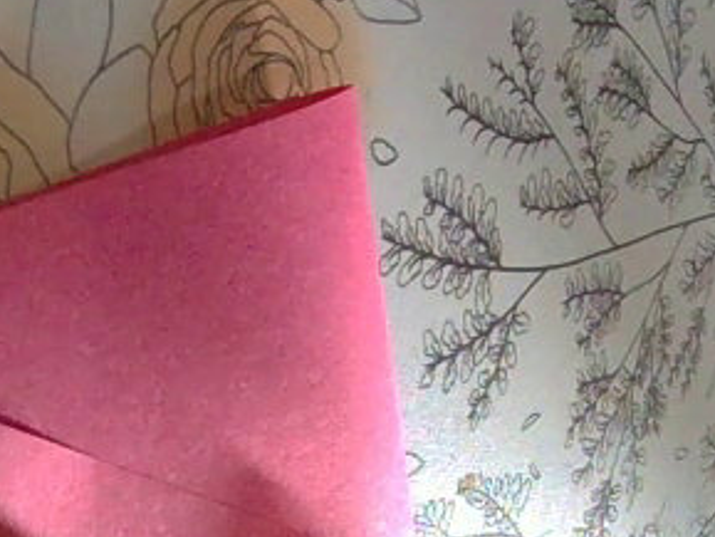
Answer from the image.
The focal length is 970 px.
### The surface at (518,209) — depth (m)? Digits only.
0.131

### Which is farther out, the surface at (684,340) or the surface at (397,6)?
surface at (684,340)

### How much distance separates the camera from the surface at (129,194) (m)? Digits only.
0.077

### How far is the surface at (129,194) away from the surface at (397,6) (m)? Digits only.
0.044

